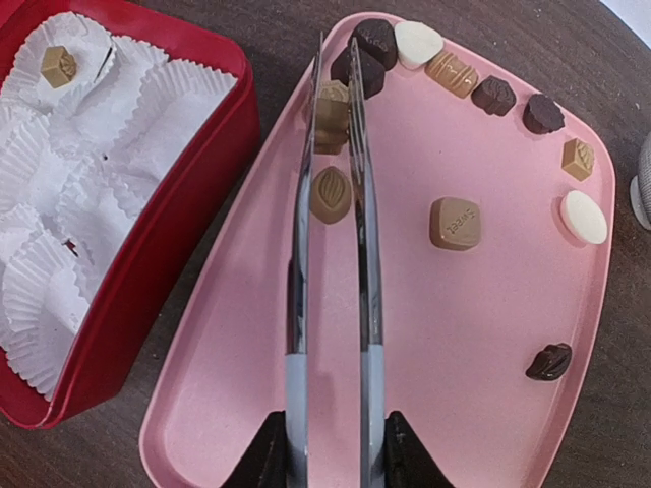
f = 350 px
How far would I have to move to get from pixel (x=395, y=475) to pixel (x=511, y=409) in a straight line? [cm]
13.9

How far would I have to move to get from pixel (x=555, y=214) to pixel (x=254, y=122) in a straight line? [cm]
18.6

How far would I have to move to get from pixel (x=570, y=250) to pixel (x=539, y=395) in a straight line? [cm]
9.3

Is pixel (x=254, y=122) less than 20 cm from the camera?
Yep.

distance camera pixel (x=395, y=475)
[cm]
6.4

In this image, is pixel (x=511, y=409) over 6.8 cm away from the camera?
Yep.

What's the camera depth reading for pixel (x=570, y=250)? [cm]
18.5

